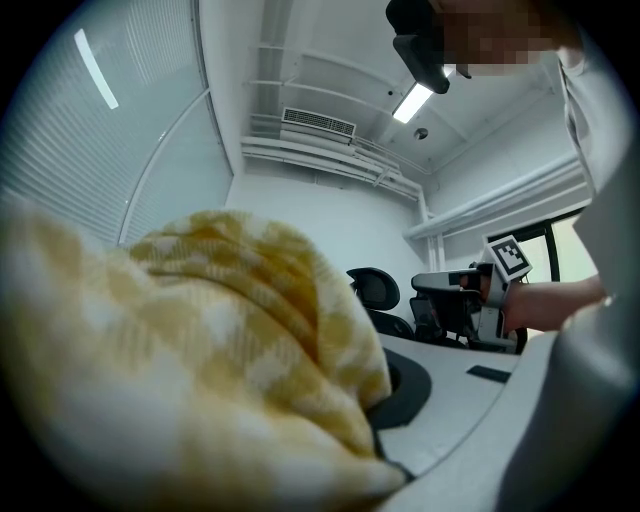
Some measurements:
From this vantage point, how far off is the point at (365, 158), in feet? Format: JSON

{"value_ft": 6.2}

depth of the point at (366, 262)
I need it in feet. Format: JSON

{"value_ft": 7.1}

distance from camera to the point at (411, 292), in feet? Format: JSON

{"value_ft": 7.5}

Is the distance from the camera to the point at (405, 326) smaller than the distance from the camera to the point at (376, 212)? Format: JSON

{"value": true}

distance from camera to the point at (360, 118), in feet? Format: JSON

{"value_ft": 5.8}

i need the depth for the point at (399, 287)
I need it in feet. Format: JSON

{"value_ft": 7.3}

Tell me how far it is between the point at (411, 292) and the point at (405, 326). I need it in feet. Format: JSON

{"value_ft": 7.6}

